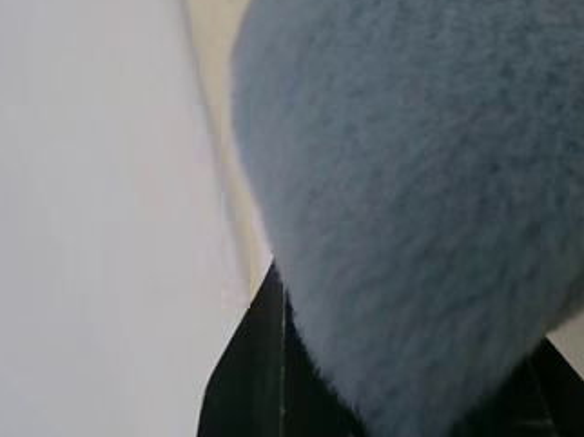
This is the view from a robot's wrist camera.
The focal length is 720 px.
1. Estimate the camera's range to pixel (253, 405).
6.3 centimetres
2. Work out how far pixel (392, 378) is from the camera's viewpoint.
6.0 centimetres
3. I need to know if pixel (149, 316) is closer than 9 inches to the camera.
no
